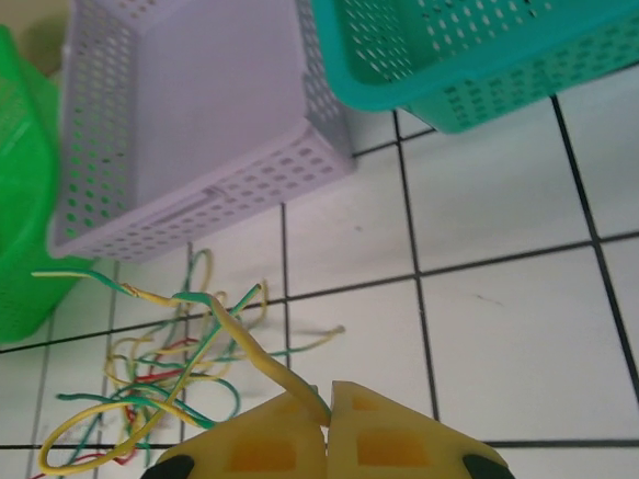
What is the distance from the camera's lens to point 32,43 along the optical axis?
2.052 feet

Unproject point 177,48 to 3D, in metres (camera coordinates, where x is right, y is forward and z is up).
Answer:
(-0.158, 0.482, 0.212)

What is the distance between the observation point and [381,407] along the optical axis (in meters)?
0.08

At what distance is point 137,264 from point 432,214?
283 millimetres

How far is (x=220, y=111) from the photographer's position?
0.41 metres

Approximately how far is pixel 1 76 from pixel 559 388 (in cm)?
70.6

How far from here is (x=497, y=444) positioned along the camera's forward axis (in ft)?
0.75

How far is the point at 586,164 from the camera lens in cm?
24.7

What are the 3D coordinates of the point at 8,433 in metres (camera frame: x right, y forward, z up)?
(-0.324, 0.439, -0.202)

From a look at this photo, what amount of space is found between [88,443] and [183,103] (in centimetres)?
33.7

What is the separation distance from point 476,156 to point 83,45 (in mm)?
418

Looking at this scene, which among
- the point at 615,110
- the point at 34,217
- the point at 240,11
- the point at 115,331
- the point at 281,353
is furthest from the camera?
the point at 240,11

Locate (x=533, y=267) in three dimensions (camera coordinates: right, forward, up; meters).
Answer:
(0.121, 0.245, -0.016)

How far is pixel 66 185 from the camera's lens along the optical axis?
375 mm

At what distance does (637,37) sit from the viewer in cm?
21.6

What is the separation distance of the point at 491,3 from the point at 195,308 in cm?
32.2

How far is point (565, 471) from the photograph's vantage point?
210 millimetres

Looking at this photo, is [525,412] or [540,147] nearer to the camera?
[525,412]

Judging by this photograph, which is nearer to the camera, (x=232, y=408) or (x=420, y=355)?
(x=420, y=355)

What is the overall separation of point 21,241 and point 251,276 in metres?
0.19

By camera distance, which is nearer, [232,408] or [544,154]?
[544,154]

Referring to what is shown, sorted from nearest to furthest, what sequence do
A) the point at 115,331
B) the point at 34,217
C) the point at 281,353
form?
the point at 281,353 < the point at 34,217 < the point at 115,331

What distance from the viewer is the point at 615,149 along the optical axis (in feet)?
0.80
